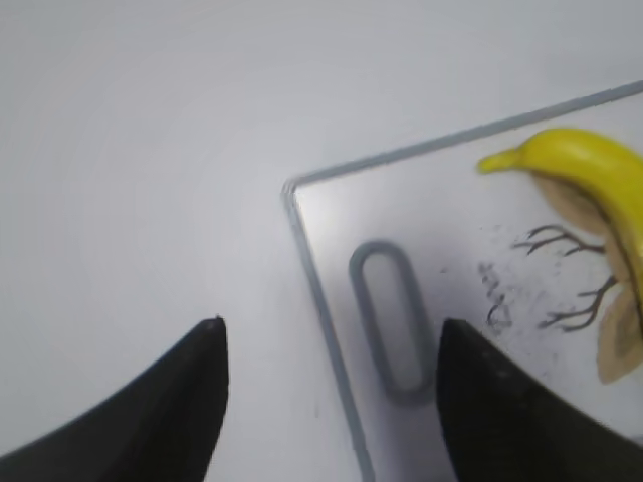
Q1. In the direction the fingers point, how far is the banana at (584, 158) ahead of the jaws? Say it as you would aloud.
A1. eighteen centimetres

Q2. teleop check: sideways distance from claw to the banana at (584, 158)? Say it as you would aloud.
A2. right by fifteen centimetres

